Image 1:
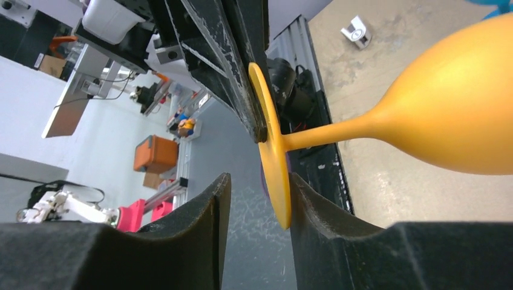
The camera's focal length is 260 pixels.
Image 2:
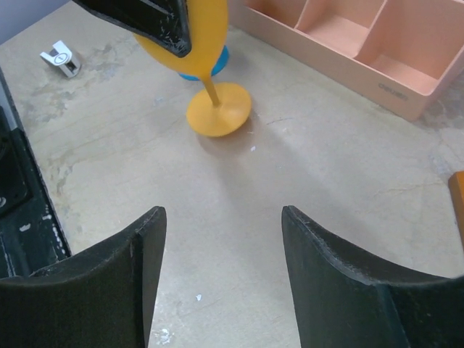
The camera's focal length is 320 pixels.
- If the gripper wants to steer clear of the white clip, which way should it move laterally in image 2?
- right
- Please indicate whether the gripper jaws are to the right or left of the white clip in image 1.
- left
